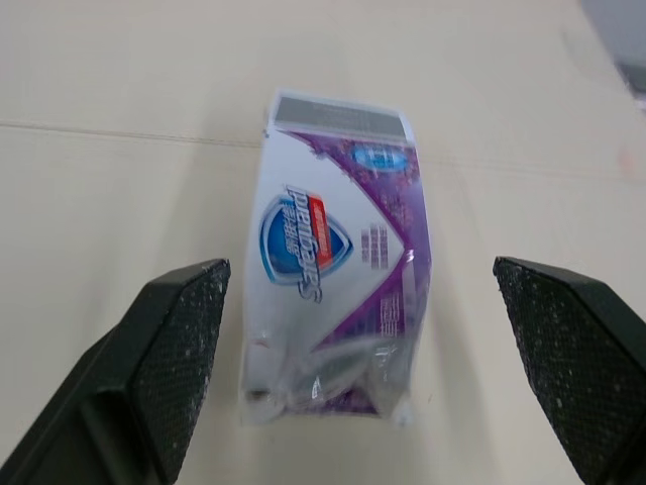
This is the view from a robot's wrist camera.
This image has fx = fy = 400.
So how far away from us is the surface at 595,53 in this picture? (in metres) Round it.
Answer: Around 0.27 m.
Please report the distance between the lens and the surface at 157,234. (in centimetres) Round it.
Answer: It's 14 cm away.
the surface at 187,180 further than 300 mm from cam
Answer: no
